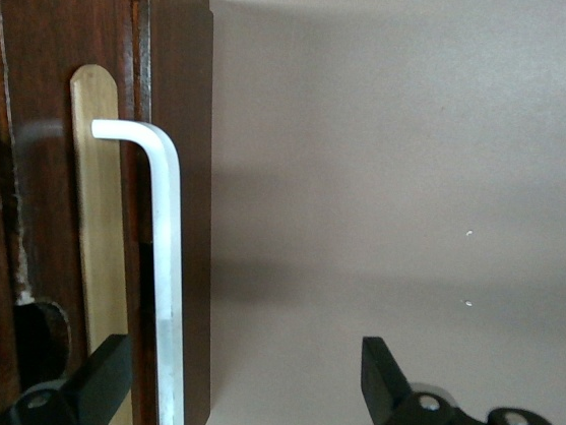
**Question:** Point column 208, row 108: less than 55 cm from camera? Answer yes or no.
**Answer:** yes

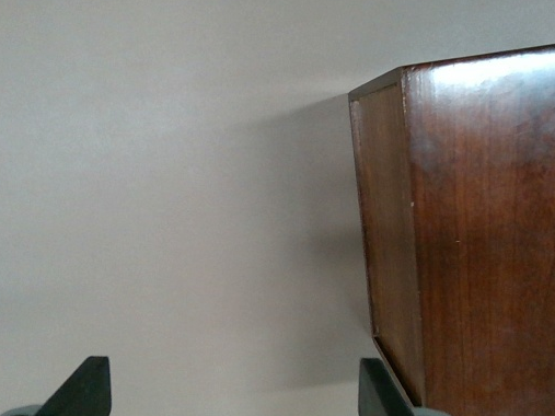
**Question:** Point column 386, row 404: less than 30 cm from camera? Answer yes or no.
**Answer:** yes

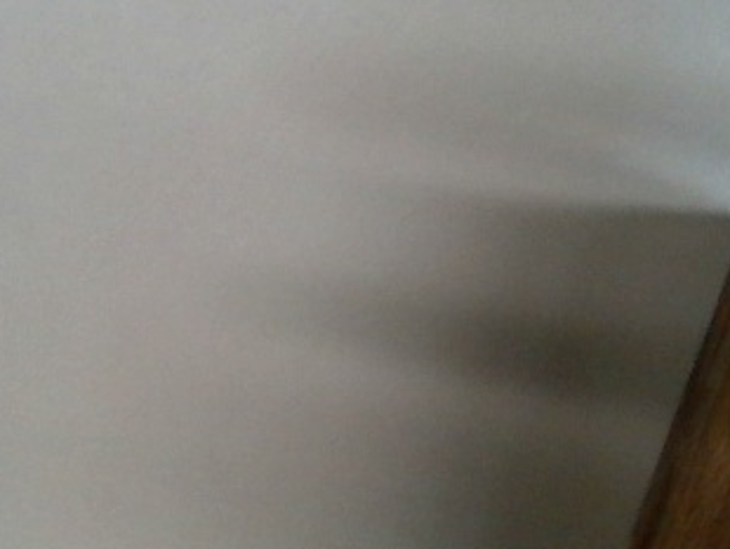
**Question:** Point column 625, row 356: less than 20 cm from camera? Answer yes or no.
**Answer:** no

